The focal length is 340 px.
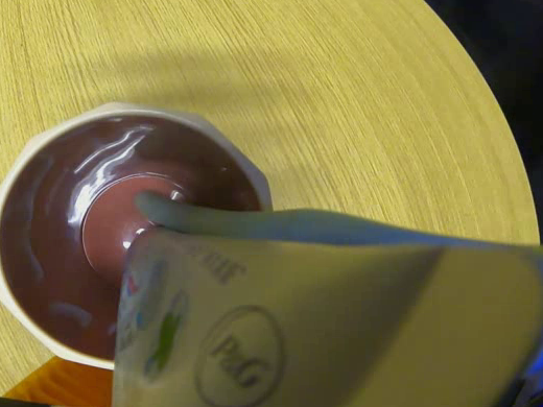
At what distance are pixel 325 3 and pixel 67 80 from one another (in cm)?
26.2

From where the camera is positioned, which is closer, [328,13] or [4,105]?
[4,105]

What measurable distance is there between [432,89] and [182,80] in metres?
0.277

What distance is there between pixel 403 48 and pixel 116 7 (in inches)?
11.65

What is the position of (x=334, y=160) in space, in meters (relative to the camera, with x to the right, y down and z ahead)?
(0.051, -0.037, 0.260)

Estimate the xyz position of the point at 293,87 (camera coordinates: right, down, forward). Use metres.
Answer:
(0.023, -0.103, 0.253)

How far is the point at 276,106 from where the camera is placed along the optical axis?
0.803 feet

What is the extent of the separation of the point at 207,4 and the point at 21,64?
0.534 ft

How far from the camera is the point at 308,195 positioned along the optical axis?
0.248m

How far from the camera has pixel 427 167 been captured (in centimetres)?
30.6

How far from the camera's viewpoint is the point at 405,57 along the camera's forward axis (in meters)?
0.315

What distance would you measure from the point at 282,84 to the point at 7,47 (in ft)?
0.718

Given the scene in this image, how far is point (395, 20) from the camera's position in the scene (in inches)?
12.68

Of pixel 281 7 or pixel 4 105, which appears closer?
pixel 4 105

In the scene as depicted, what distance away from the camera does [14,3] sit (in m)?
0.163

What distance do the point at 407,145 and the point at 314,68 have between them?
0.387 feet

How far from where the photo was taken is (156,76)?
0.692ft

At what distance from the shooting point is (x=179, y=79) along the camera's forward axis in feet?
0.713

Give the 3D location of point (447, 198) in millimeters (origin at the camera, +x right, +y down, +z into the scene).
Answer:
(187, -3, 314)

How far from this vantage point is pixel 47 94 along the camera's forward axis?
0.584 ft
